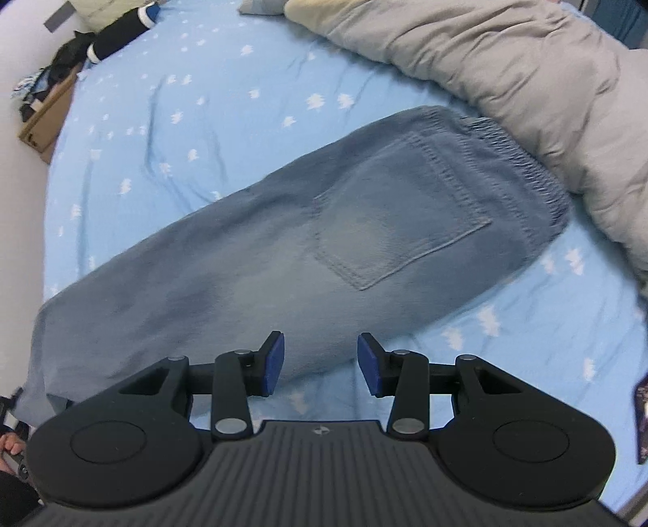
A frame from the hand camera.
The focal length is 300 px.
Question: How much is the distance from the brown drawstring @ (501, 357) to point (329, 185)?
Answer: I don't see the brown drawstring anywhere in the frame.

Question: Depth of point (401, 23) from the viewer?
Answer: The camera is 32.6 centimeters from point (401, 23).

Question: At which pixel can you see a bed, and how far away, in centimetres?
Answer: (211, 101), 45.8 centimeters

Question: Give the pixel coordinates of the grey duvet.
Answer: (526, 72)

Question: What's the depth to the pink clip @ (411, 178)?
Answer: I can't find the pink clip in this picture.

